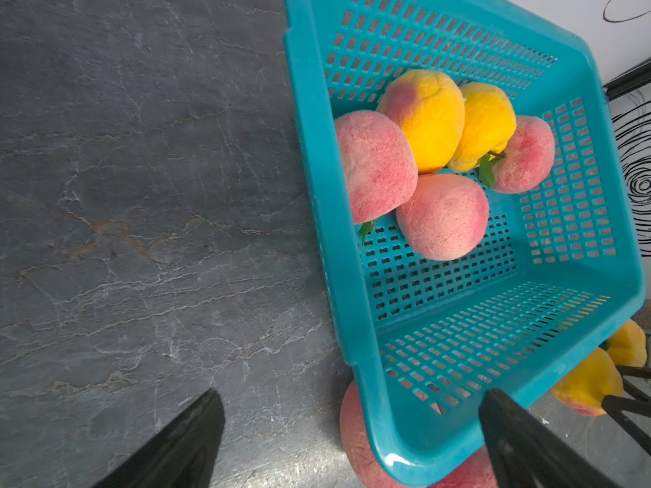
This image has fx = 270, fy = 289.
Query: how much left or right till im lined up with the pink peach located at (376, 155)
Result: 1.5 centimeters to the right.
Query: how much left or right till im lined up with the teal basket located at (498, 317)
Result: 13.6 centimeters to the right.
Query: How much reach is still needed along the approach axis to get level with the pink peach located at (376, 155)?
Result: 10.9 centimeters.
